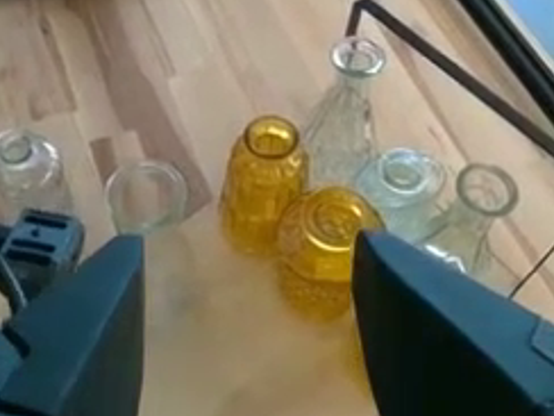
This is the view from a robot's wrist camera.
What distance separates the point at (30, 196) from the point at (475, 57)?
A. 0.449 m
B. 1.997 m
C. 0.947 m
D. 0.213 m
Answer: A
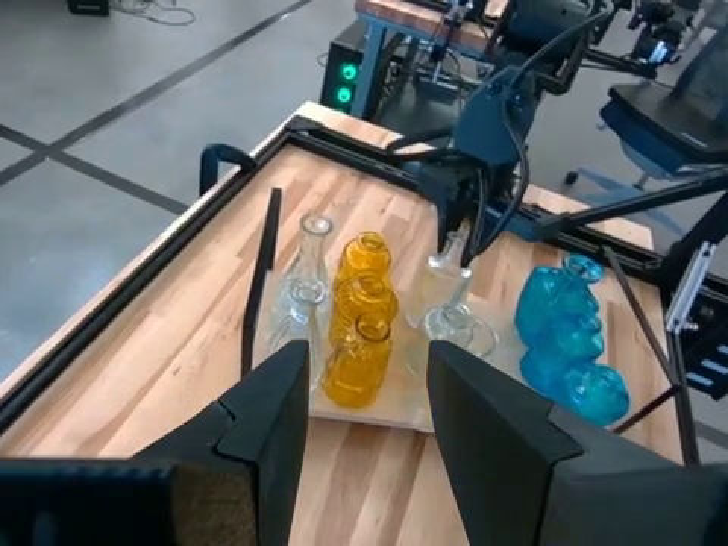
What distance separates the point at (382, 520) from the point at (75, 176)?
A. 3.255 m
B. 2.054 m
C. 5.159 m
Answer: B
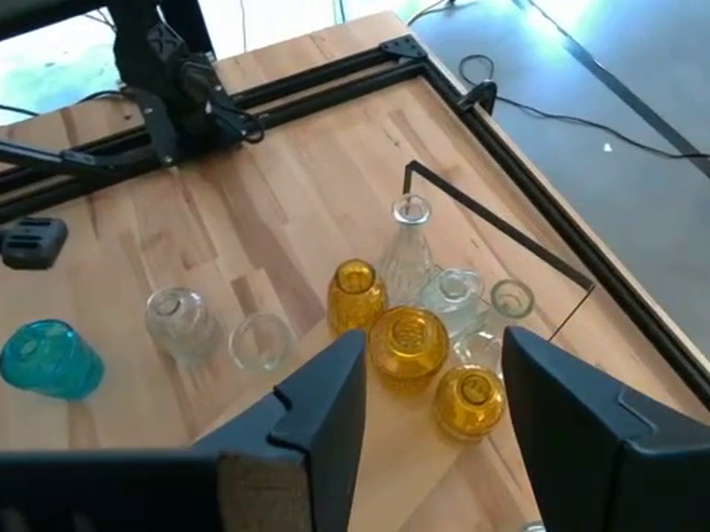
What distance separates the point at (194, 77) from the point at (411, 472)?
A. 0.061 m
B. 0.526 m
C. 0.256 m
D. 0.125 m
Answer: B
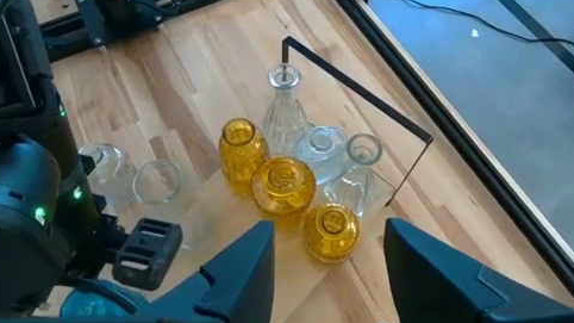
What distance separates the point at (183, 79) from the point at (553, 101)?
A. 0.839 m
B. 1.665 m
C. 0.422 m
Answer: B
